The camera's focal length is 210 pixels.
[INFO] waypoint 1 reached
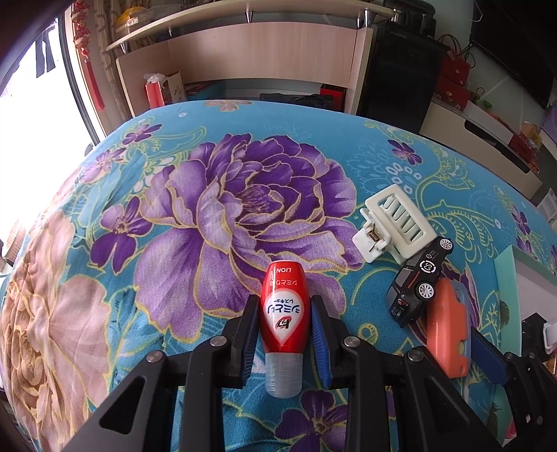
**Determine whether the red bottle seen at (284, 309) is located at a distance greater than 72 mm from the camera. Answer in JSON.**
{"answer": true}

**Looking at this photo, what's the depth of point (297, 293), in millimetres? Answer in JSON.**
{"answer_mm": 112}

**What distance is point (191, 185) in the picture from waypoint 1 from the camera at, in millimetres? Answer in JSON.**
{"answer_mm": 174}

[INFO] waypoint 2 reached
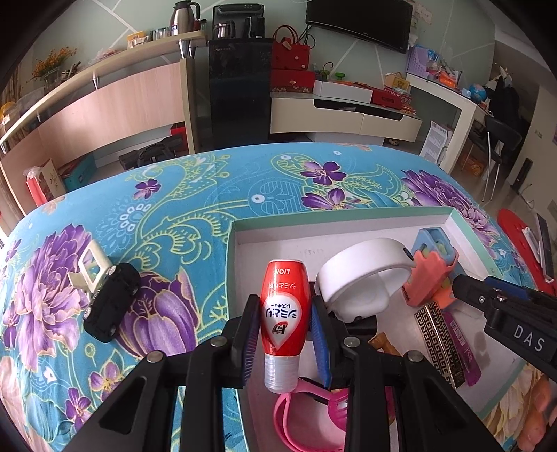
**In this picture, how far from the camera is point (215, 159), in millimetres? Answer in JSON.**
{"answer_mm": 291}

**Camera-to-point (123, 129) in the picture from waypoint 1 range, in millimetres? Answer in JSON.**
{"answer_mm": 256}

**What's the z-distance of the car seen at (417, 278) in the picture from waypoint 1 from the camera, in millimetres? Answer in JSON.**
{"answer_mm": 107}

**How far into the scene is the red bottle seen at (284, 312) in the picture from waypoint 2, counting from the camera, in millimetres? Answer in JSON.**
{"answer_mm": 106}

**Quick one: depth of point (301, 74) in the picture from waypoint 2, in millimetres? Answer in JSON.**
{"answer_mm": 1037}

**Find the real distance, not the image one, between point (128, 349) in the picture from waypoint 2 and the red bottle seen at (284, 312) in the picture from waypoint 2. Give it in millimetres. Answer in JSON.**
{"answer_mm": 137}

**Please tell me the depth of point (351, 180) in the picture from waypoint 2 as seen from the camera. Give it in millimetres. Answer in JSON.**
{"answer_mm": 282}

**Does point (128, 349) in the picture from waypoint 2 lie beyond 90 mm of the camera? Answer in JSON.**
{"answer": true}

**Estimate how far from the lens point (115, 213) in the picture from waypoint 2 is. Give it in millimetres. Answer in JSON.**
{"answer_mm": 213}

